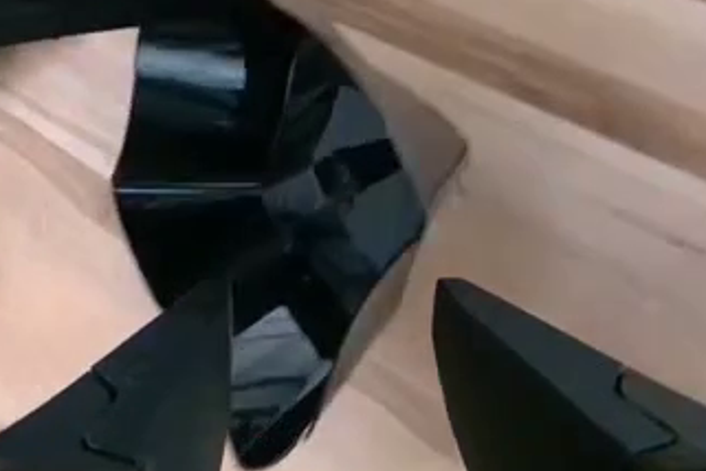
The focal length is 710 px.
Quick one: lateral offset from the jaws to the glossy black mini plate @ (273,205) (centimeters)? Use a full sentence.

To be in line with the glossy black mini plate @ (273,205), the fingertips should slide 1.1 cm to the left.

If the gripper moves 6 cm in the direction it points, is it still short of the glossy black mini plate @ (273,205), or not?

No.

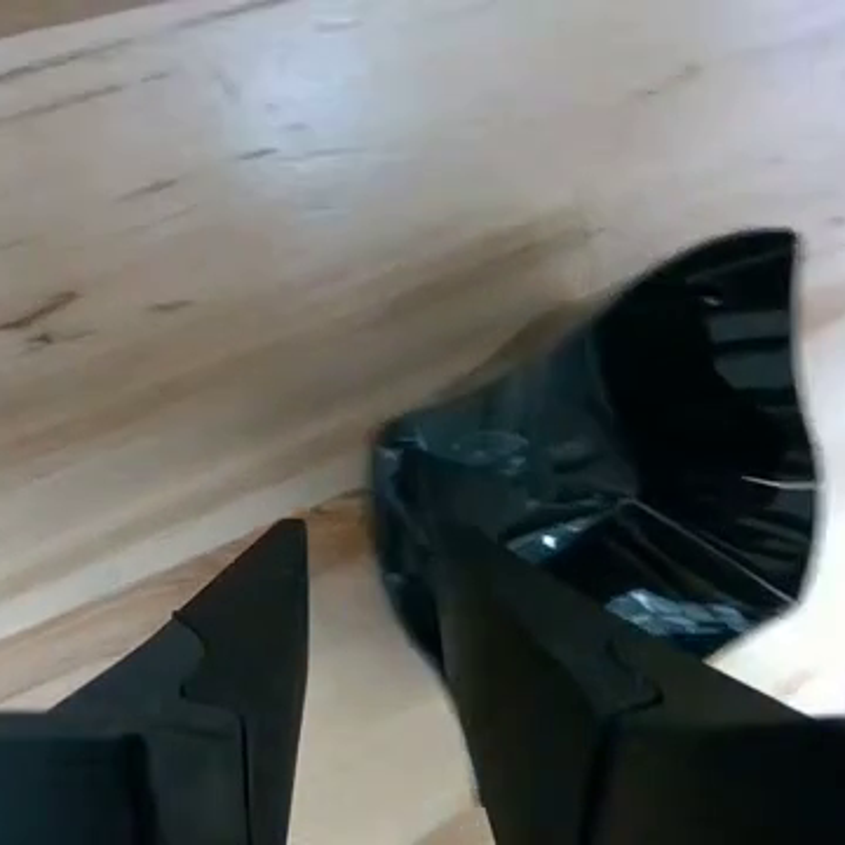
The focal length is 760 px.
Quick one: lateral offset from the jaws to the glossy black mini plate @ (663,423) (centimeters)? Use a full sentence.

To be in line with the glossy black mini plate @ (663,423), the fingertips should slide 5.7 cm to the right.

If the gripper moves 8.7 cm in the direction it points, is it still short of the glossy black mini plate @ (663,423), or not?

No.

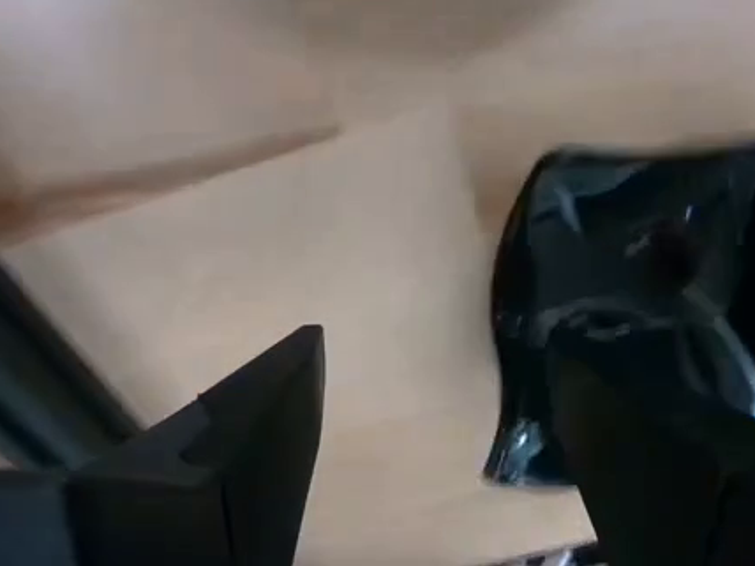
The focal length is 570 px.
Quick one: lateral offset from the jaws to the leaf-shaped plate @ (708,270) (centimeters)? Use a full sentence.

To be in line with the leaf-shaped plate @ (708,270), the fingertips should slide 5.8 cm to the right.

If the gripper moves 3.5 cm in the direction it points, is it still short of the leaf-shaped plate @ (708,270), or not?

No.

